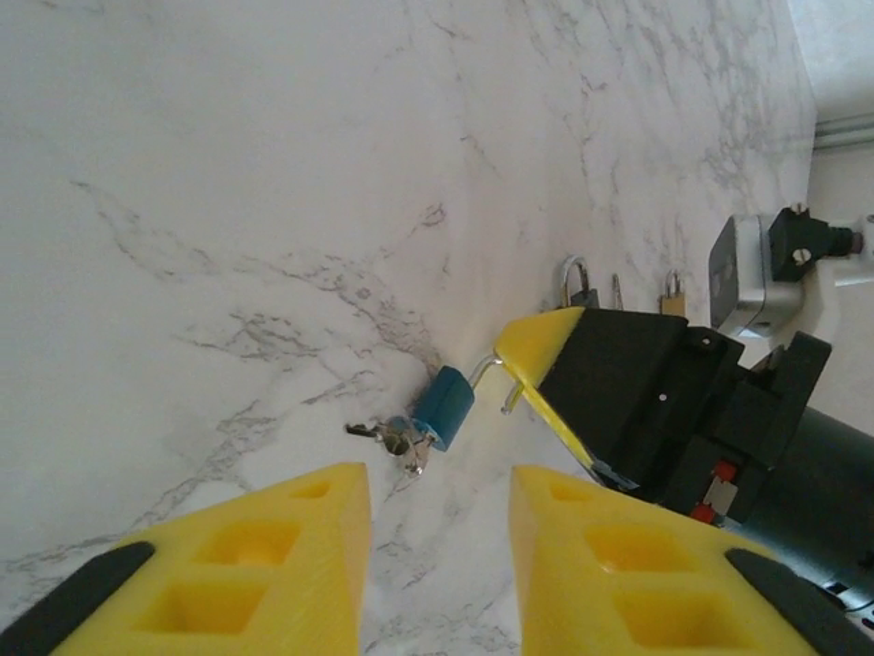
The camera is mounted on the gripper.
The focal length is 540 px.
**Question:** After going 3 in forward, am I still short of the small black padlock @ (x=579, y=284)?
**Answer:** Yes.

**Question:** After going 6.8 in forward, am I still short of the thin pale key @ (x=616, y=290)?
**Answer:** Yes.

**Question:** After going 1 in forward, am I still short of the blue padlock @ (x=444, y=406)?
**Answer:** Yes.

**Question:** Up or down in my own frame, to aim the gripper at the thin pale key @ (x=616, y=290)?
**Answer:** Down.

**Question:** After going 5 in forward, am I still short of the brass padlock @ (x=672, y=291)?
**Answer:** Yes.

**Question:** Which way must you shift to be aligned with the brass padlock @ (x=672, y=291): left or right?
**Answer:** Right.

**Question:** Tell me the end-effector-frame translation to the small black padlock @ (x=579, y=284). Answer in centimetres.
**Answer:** Right: 7.3 cm, down: 4.9 cm, forward: 19.2 cm.

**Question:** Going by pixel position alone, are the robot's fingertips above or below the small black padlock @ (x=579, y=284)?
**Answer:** Below.

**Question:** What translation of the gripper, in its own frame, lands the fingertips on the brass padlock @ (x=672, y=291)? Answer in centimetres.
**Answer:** Right: 16.1 cm, down: 9.1 cm, forward: 27.2 cm.

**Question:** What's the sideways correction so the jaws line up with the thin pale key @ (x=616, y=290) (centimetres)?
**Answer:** Right: 10.2 cm.

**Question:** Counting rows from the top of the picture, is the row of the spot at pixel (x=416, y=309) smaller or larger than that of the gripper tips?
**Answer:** Smaller.

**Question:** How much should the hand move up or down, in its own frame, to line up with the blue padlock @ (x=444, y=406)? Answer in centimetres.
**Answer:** Down: 5.1 cm.

